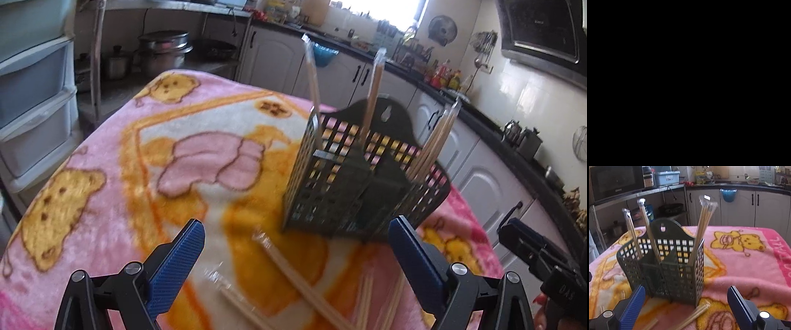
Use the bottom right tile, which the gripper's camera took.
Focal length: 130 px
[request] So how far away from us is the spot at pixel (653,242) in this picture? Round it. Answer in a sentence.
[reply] The distance from the camera to the spot at pixel (653,242) is 28 cm.
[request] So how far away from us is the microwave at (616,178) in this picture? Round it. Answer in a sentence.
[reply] The distance from the camera to the microwave at (616,178) is 72 cm.
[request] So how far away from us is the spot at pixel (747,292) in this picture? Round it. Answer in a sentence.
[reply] The distance from the camera to the spot at pixel (747,292) is 26 cm.
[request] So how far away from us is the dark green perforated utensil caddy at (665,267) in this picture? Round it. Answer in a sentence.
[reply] The distance from the camera to the dark green perforated utensil caddy at (665,267) is 23 cm.
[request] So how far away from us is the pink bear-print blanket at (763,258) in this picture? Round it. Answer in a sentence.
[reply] The distance from the camera to the pink bear-print blanket at (763,258) is 37 cm.
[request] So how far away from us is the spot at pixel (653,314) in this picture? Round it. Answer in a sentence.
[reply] The distance from the camera to the spot at pixel (653,314) is 24 cm.
